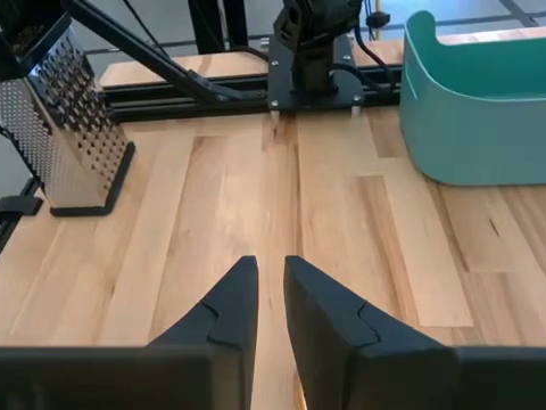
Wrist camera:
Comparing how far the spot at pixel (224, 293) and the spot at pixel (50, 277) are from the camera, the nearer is the spot at pixel (224, 293).
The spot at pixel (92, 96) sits 15 inches from the camera.
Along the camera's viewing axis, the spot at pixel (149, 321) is 13 inches out.
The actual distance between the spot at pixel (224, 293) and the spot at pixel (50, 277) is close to 14 inches.
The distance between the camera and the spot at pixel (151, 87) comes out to 22 inches.
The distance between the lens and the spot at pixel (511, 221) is 15 inches.
